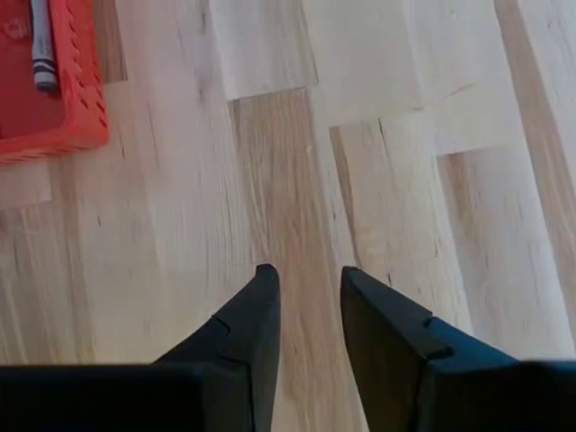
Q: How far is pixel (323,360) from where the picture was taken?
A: roughly 0.174 m
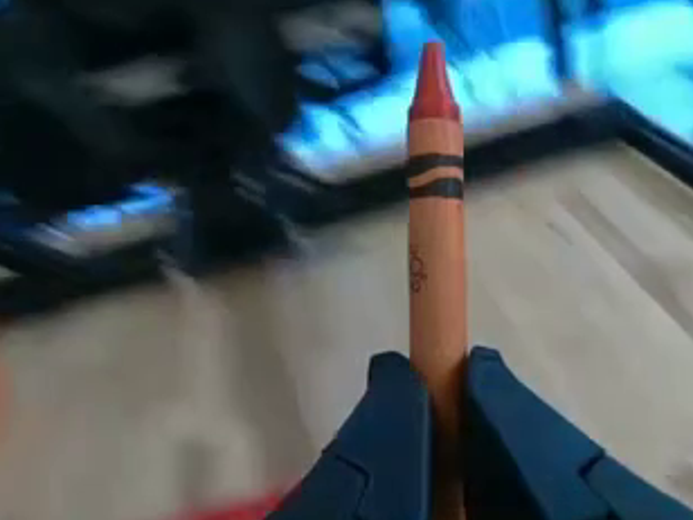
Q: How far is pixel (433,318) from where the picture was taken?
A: roughly 0.100 m
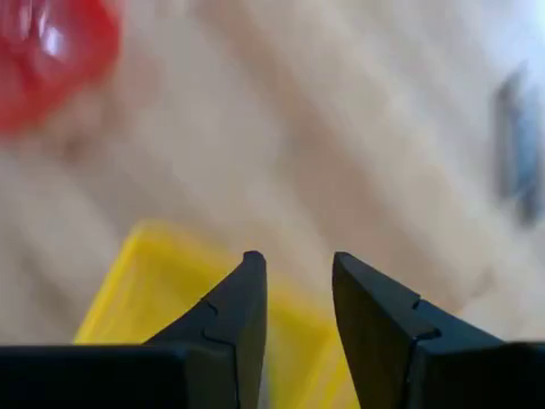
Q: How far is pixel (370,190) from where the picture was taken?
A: roughly 0.262 m
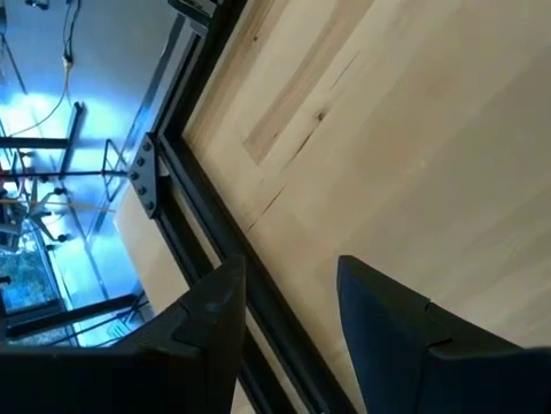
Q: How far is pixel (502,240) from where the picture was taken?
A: roughly 0.183 m
